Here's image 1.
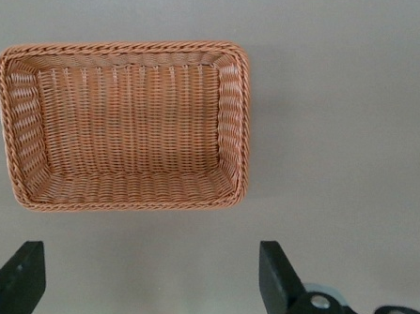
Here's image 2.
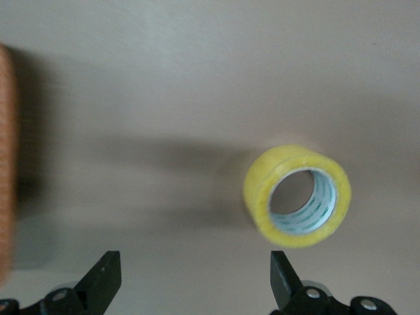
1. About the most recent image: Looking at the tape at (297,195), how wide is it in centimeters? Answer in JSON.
{"result_cm": 12.0}
